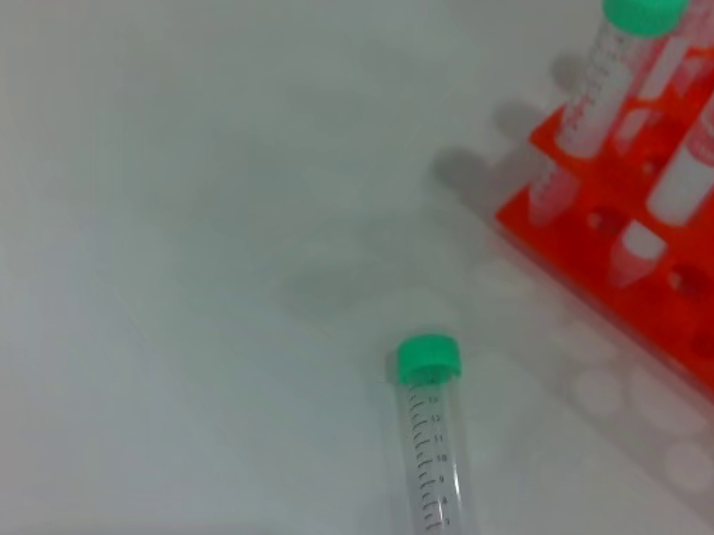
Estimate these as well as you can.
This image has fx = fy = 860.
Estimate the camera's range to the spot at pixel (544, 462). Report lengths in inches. 11.2 in
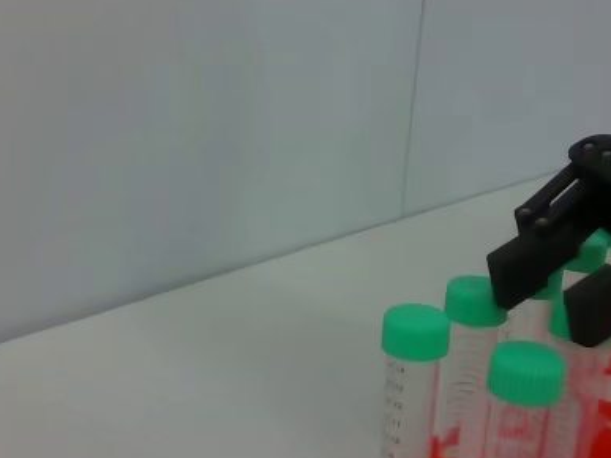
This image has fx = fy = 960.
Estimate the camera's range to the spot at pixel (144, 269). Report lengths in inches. 22.9 in
